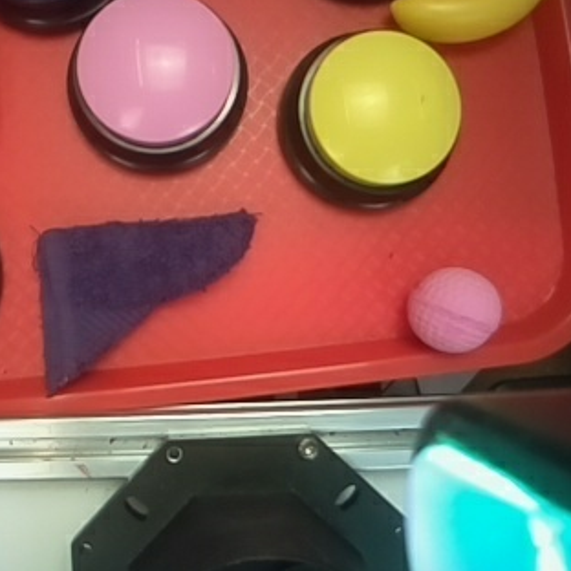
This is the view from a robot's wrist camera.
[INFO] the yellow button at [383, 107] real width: 7.2 centimeters.
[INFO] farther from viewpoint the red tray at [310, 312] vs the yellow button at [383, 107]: The red tray.
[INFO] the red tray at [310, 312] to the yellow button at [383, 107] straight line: 10.4 centimeters.
